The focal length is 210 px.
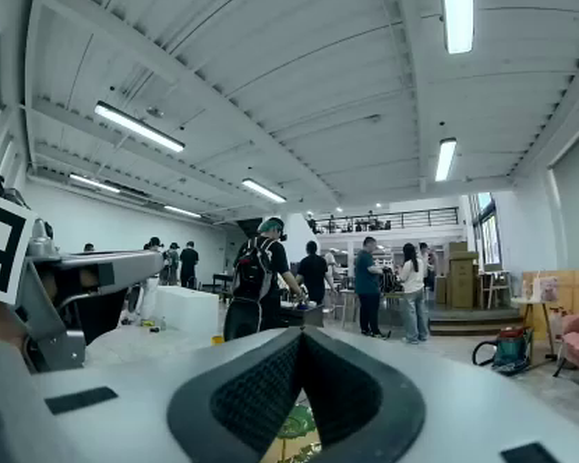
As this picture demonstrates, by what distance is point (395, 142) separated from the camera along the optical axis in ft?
8.550

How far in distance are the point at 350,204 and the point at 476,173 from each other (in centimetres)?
270.4

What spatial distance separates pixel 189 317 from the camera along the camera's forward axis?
3.180 meters

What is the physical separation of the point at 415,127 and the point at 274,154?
1.945m

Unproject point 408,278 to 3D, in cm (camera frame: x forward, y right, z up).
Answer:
(289.9, 178.9, -72.6)

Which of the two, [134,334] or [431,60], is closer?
[431,60]

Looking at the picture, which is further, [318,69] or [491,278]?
[491,278]

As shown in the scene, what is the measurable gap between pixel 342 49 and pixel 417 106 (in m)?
1.008

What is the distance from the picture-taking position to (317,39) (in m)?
1.311

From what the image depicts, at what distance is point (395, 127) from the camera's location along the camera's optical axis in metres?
2.293

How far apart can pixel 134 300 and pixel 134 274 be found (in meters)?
3.835

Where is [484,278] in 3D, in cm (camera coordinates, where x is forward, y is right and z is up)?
(338.5, 408.2, -103.6)

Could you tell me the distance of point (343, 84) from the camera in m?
1.751

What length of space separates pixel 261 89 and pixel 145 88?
1.295 metres

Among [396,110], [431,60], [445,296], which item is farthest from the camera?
[445,296]

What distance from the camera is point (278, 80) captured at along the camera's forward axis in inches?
69.81

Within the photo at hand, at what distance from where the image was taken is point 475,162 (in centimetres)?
271.7

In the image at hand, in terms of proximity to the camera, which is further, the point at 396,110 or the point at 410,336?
the point at 410,336

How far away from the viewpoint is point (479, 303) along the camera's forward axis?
135.59 inches

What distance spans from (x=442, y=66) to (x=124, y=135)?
156.15 inches

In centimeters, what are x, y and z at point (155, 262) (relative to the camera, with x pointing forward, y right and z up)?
(19.3, -13.4, -3.2)

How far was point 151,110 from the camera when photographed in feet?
5.643

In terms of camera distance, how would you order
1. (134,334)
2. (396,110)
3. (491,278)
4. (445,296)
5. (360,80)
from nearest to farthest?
(360,80), (396,110), (134,334), (491,278), (445,296)
